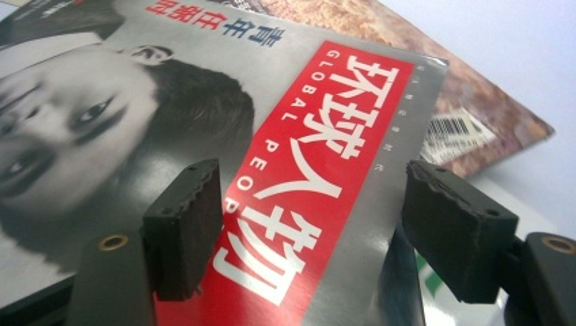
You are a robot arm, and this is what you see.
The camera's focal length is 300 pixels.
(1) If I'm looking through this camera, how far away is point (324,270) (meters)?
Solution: About 0.082 meters.
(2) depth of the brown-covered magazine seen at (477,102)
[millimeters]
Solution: About 140 millimeters.
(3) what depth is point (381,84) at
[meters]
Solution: About 0.133 meters.
